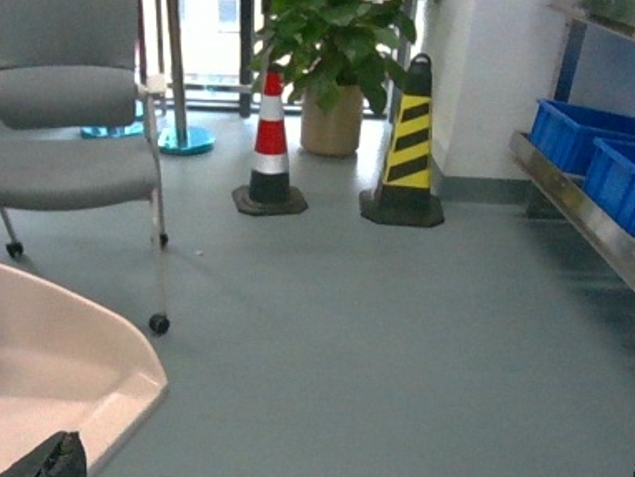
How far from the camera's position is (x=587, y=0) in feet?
7.175

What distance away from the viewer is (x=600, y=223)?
200.7 centimetres

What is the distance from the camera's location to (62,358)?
33.1 centimetres

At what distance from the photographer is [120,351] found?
0.329m

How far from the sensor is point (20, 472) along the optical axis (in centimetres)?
8.3

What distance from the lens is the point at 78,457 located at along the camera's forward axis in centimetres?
9.6

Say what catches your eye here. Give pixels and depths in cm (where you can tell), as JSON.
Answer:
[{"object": "red-white cone", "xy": [270, 143]}, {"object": "tray", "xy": [4, 378], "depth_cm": 32.3}]

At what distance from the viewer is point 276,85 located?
2.567 m
